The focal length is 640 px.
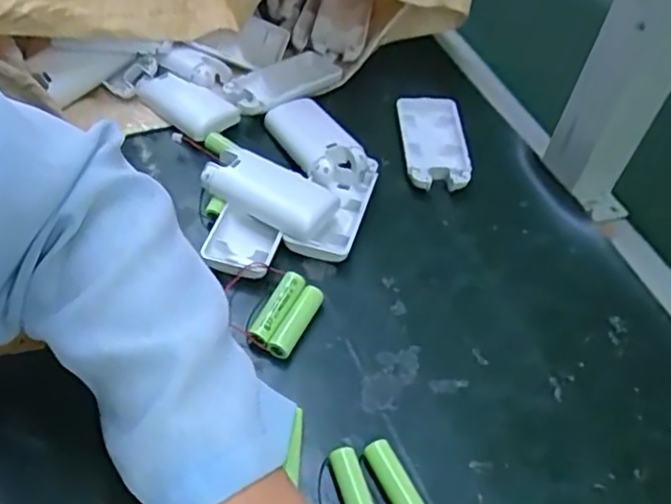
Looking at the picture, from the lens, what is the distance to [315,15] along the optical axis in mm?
568

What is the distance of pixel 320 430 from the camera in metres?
0.345

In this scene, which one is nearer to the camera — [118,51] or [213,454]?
[213,454]

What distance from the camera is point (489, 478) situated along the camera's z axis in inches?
13.36

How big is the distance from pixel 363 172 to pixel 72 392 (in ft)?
0.806

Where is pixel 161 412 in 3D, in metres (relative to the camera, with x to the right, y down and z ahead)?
(-0.071, 0.066, 0.252)

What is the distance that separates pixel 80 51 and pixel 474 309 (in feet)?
1.157

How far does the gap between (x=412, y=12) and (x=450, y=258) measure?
21.5 centimetres

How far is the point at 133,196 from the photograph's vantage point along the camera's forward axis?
0.296 meters

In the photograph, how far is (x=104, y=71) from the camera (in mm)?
522

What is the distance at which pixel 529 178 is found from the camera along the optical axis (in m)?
0.486

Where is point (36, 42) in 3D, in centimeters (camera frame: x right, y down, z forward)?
(-22.9, -16.1, 47.9)

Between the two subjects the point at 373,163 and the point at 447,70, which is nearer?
the point at 373,163

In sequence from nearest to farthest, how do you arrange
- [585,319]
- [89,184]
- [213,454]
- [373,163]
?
[213,454] → [89,184] → [585,319] → [373,163]

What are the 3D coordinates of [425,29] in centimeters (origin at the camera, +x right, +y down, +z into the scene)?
(7.2, -18.1, 54.9)

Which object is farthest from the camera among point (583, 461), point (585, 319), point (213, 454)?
point (585, 319)

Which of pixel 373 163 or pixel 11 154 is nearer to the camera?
pixel 11 154

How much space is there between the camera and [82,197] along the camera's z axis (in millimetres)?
277

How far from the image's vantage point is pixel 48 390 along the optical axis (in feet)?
1.171

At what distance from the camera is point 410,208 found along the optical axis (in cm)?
46.5

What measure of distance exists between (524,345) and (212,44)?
1.112 ft

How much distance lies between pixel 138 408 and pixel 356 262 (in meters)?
0.205

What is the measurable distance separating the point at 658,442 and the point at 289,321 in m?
0.211
